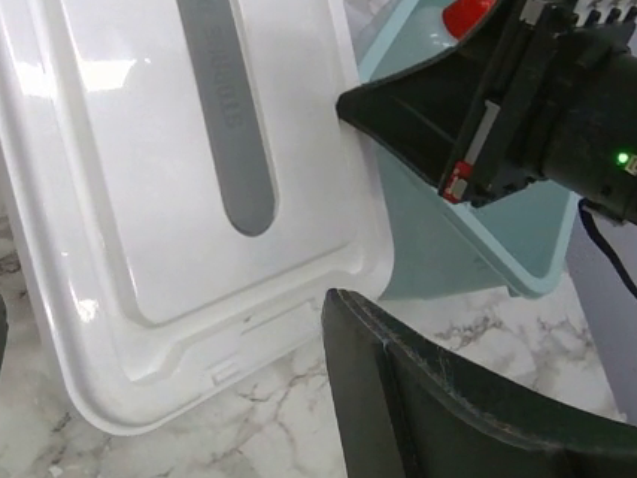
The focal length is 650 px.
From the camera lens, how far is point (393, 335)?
0.116 metres

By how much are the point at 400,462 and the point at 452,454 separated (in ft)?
0.067

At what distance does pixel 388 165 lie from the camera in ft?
1.468

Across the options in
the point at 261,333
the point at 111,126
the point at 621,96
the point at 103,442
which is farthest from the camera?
the point at 103,442

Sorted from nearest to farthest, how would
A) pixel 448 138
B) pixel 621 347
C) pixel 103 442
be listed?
pixel 448 138
pixel 103 442
pixel 621 347

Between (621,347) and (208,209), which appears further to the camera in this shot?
(621,347)

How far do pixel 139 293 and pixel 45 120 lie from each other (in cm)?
7.5

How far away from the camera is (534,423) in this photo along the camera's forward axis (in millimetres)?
79

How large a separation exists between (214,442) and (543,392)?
1.272 ft

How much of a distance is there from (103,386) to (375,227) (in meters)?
0.187

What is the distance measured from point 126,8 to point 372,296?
19.7 centimetres

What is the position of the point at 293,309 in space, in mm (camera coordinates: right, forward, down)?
(-13, 314, 34)

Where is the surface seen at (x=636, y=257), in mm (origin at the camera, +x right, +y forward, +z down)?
(343, 784, 20)

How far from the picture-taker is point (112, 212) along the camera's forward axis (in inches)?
9.20

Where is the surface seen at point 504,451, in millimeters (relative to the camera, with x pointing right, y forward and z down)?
(19, 71, 22)

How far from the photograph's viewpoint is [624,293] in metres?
0.795

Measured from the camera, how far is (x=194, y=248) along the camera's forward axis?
0.270 m

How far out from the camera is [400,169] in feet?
1.456

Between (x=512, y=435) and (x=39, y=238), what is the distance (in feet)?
0.602

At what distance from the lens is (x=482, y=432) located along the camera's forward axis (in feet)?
0.250

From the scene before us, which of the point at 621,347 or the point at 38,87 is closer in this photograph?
the point at 38,87

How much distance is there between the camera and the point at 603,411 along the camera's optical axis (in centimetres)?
75.5

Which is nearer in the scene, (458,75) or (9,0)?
(9,0)
